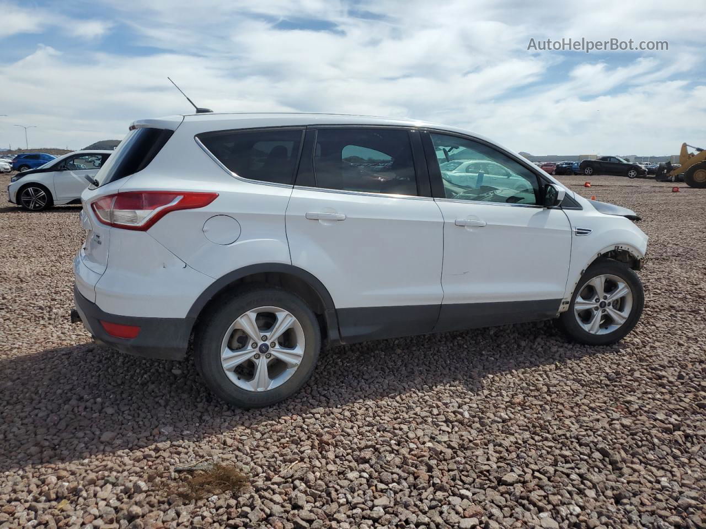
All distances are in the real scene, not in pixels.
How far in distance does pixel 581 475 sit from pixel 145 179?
286 cm

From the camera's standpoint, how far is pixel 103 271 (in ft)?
10.7

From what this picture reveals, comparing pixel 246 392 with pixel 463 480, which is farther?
pixel 246 392

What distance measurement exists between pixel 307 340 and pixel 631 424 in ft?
6.70

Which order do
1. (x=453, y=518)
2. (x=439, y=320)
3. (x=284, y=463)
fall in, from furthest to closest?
(x=439, y=320)
(x=284, y=463)
(x=453, y=518)

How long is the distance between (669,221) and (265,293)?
1294 cm

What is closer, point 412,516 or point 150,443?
point 412,516

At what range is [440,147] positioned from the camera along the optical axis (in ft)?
13.4

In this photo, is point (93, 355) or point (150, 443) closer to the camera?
point (150, 443)

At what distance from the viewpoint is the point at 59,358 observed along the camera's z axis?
14.3ft

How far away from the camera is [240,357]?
3.41 meters

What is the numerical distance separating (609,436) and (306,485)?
178 centimetres

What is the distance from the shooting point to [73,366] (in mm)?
4172

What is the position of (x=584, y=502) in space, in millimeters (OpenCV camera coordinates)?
(1105, 1136, 2664)

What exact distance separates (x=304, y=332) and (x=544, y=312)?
2022 mm

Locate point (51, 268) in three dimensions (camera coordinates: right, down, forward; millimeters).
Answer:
(-4127, 57, 7645)

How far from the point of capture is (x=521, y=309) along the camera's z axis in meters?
4.31

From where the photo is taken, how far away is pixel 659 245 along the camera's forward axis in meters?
9.63

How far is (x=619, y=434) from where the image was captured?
10.7 ft

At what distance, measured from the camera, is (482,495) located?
272 centimetres

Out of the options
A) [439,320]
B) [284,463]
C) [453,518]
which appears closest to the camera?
[453,518]

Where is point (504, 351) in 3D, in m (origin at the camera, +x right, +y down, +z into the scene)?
(1.26, 0.72, 4.63)

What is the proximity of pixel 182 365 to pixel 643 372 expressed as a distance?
345 centimetres
